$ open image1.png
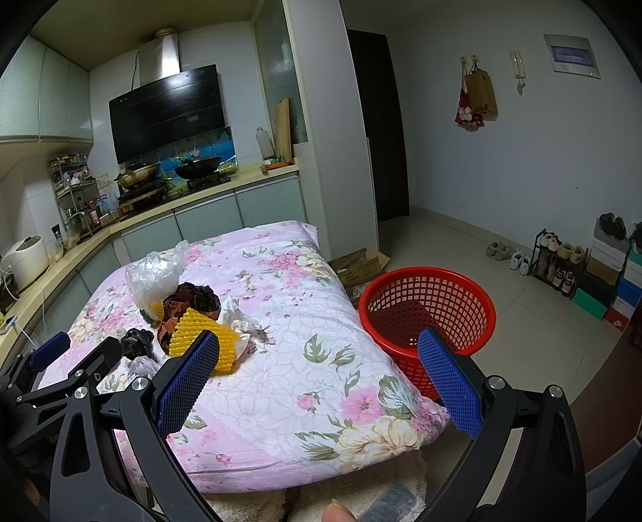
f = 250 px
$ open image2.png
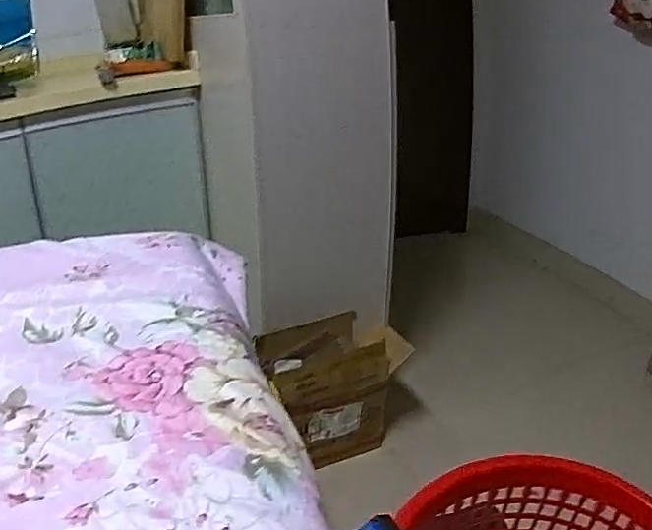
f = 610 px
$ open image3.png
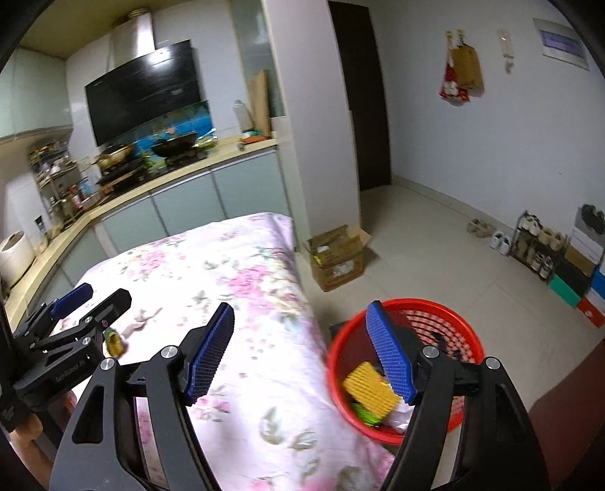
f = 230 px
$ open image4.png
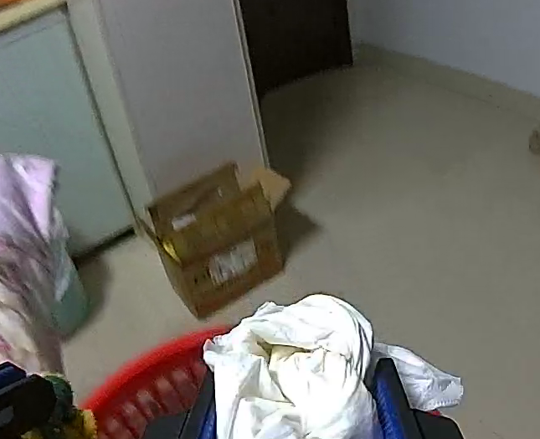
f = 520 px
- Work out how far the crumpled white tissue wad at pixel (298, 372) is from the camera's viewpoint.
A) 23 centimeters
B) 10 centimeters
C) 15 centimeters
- B
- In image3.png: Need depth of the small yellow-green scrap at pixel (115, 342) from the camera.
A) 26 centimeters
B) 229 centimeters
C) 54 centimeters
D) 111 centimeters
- A
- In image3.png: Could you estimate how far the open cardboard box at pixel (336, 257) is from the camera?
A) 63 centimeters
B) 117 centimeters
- B
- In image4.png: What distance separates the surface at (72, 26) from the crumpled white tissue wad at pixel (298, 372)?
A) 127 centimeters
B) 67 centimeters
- A
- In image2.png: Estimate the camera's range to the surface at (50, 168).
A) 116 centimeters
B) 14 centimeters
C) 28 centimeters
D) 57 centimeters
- A
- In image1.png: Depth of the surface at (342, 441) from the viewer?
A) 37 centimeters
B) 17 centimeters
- B
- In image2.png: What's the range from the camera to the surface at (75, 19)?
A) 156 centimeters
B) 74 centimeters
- A
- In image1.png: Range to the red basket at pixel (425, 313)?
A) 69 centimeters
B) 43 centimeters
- B
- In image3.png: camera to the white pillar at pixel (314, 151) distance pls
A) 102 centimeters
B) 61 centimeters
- A
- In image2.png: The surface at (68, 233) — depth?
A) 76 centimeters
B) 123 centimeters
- B
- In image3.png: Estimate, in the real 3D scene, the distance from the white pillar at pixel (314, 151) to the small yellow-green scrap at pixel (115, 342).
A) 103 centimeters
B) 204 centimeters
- A
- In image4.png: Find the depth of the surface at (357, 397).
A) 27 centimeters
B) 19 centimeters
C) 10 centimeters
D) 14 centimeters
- C
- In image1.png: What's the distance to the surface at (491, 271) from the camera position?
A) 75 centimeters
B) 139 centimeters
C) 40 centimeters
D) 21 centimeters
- B
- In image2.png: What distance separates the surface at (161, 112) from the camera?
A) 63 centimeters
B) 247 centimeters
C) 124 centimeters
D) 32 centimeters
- C
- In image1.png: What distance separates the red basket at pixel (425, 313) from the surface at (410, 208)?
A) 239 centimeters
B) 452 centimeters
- A
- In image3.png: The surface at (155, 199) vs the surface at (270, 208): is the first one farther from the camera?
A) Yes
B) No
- B
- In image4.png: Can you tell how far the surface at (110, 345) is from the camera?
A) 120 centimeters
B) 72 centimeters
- A
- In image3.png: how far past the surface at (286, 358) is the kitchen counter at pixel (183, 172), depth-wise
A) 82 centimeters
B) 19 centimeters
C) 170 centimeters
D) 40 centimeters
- A
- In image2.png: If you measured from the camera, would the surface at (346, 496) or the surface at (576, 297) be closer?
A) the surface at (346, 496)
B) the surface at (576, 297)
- A
